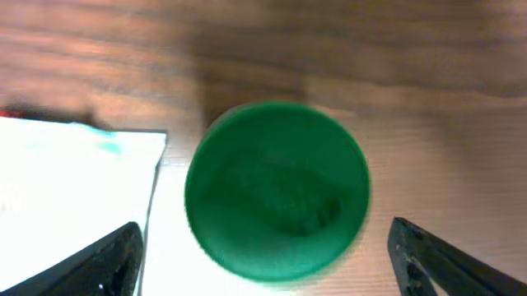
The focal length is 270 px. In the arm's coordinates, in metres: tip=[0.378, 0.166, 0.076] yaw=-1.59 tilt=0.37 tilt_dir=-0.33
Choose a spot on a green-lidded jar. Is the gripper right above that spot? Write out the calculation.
Green-lidded jar: at (277, 188)
Going straight down, the gripper lands at: (260, 244)
Error right in the image ≈ 0.006 m
Error up in the image ≈ 0.020 m
Image right, in the arm's axes = (cos(yaw), sin(yaw)) = (cos(-1.59), sin(-1.59)) = (-0.019, -1.000)
Image up, in the arm's axes = (-sin(yaw), cos(yaw)) = (1.000, -0.019)
Move = error right · image right + error up · image up = 0.006 · (-0.019, -1.000) + 0.020 · (1.000, -0.019) = (0.020, -0.006) m
Target = tip + move = (0.378, 0.166) + (0.020, -0.006) = (0.398, 0.160) m
Distance to move = √(0.020² + (-0.006)²) = 0.021 m
Lined up (within 0.02 m)? 0.021 ≥ 0.02, so no
